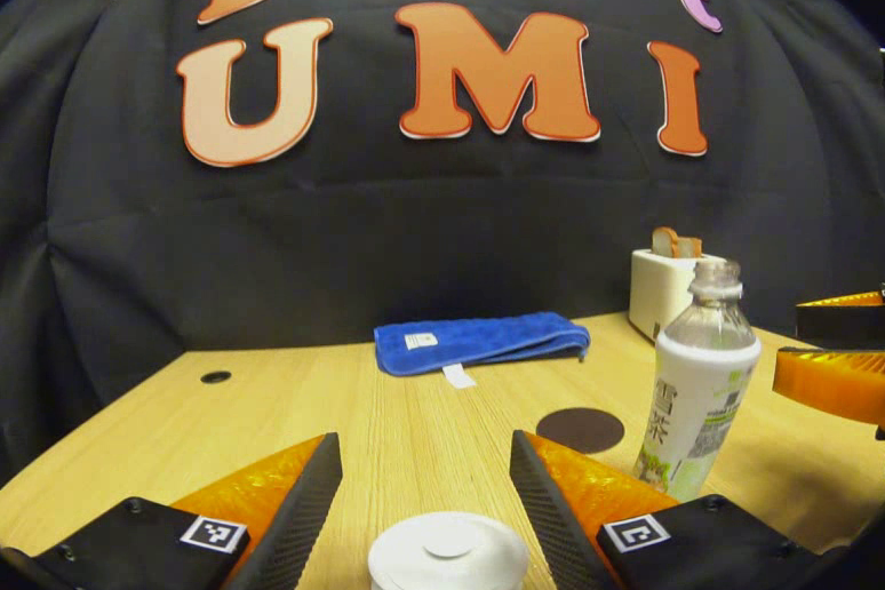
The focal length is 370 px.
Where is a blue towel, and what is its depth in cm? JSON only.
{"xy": [428, 344], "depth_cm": 62.0}
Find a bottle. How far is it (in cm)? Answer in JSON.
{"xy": [708, 347], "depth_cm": 15.2}
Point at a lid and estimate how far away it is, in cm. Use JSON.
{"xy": [448, 558], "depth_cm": 14.3}
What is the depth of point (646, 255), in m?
0.573
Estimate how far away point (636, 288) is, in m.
0.618
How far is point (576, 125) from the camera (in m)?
0.544
